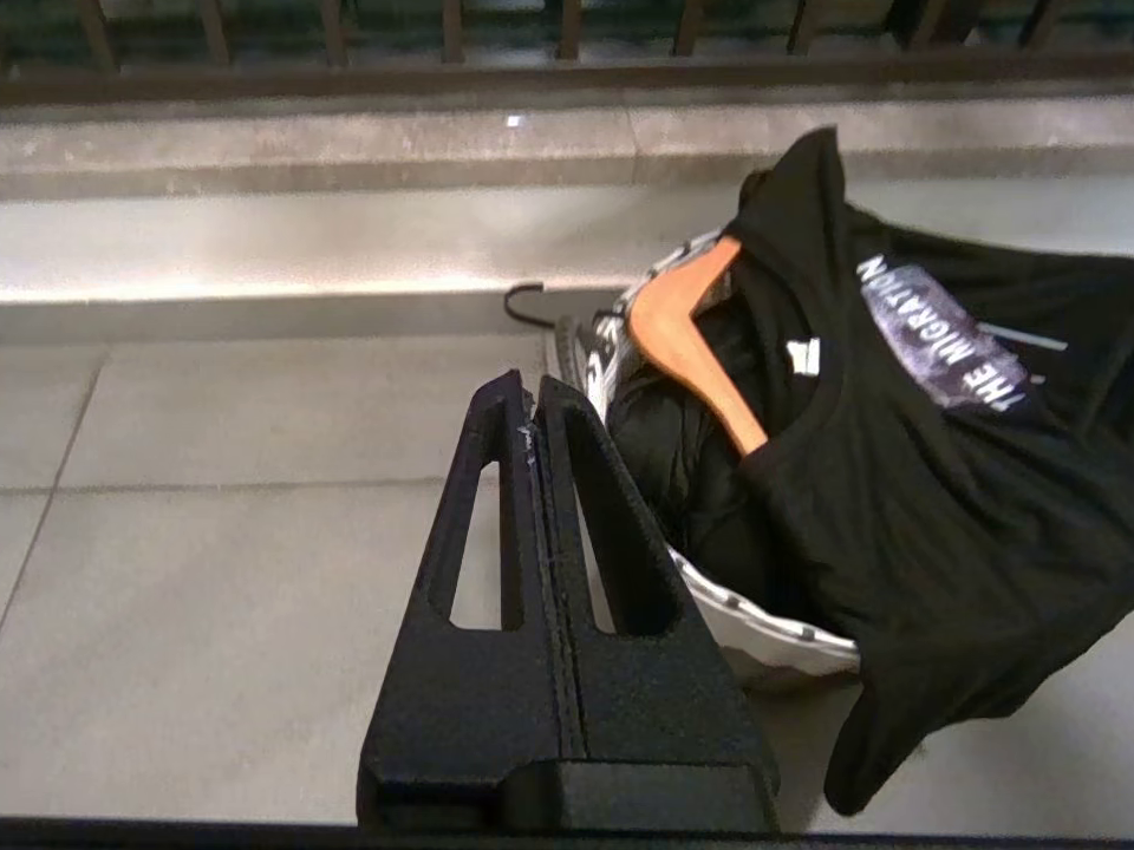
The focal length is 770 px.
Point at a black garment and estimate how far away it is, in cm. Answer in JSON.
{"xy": [950, 515], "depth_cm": 48.3}
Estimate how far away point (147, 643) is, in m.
0.779
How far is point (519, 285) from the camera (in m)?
0.980
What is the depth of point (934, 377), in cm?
54.3
